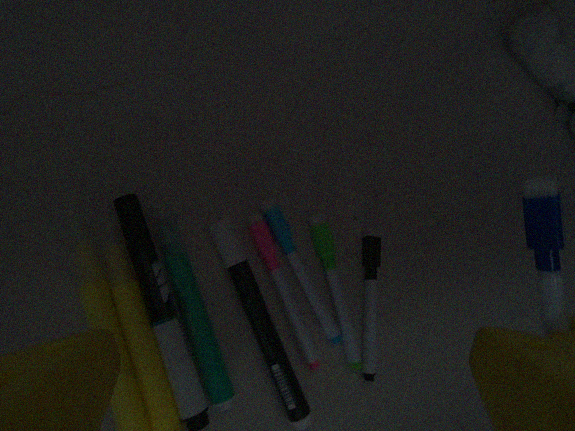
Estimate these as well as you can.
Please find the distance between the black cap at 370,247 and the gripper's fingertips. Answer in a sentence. The black cap at 370,247 is 7.7 inches away.
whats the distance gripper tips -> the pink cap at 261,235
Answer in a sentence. Distance is 6.1 inches.
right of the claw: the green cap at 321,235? Yes
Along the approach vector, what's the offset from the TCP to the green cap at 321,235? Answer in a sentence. It's 6.4 inches.
